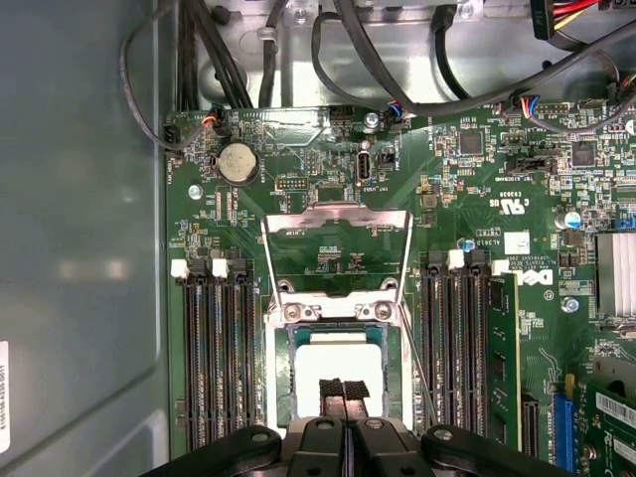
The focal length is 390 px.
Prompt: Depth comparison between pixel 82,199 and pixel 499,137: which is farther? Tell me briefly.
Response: I'd go with pixel 499,137.

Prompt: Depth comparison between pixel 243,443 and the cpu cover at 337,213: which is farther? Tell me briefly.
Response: I'd go with the cpu cover at 337,213.

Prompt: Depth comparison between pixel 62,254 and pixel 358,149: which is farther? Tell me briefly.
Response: I'd go with pixel 358,149.

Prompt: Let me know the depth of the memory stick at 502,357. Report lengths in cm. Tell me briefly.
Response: Maybe 18.3cm.

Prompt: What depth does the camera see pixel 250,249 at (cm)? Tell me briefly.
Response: It's about 20.8cm away.

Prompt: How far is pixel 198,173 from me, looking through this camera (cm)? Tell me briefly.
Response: Roughly 21.0cm.

